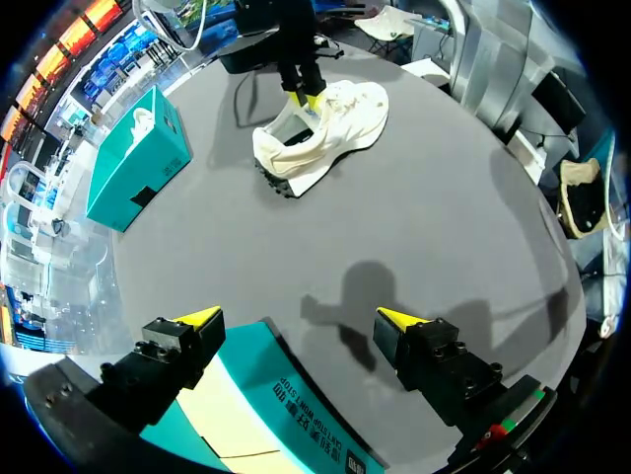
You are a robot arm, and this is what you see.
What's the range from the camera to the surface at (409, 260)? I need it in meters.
0.274m
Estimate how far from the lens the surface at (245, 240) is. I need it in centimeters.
33.1cm
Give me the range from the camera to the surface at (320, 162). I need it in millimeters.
319mm
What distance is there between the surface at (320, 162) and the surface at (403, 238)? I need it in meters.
0.174m
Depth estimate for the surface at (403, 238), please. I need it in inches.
11.2in
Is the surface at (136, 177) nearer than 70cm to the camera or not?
yes
